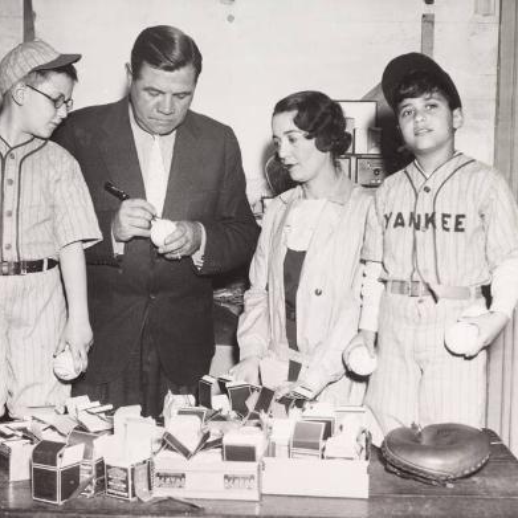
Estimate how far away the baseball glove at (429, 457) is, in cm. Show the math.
Endpoints: (380, 453), (490, 453)
True span ≈ 30.3 cm
Apparent span = 490 − 380 = 110 px
Focal length ≈ 750 px
Depth = focal length × true span / apparent span = 750 × 30.3 / 110 = 206.6 cm
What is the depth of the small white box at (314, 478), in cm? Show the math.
Endpoints: (261, 475), (369, 480)
True span ≈ 29.1 cm
Apparent span = √((369 − 261)² + (480 − 475)²) = 108 px
Depth = focal length × true span / apparent span = 750 × 29.1 / 108 = 202.1 cm
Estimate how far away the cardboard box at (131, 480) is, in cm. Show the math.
Endpoints: (104, 479), (151, 479)
True span ≈ 12.6 cm
Apparent span = 151 − 104 = 47 px
Depth = focal length × true span / apparent span = 750 × 12.6 / 47 = 201.1 cm
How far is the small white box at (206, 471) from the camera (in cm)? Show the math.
Endpoints: (152, 473), (260, 475)
True span ≈ 29.2 cm
Apparent span = √((260 − 152)² + (475 − 473)²) = 108 px
Depth = focal length × true span / apparent span = 750 × 29.2 / 108 = 202.8 cm
